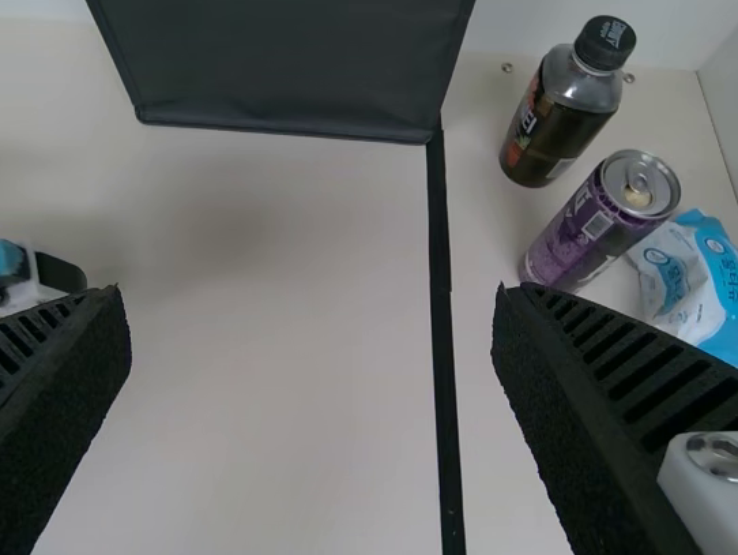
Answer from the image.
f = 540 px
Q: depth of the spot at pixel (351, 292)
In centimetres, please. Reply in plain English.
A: The spot at pixel (351, 292) is at a depth of 46.7 cm.
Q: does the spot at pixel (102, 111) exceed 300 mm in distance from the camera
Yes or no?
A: Yes
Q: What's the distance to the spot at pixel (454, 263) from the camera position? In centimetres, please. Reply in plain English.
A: The distance between the lens and the spot at pixel (454, 263) is 48.9 cm.
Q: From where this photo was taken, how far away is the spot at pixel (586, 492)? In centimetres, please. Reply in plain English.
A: In this image, the depth of the spot at pixel (586, 492) is roughly 7.5 cm.
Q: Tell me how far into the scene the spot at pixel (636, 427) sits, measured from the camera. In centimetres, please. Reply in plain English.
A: The camera sees the spot at pixel (636, 427) at a depth of 7.5 cm.
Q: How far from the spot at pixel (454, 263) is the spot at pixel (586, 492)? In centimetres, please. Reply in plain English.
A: As the crow flies, the spot at pixel (586, 492) to the spot at pixel (454, 263) is 41.8 cm.
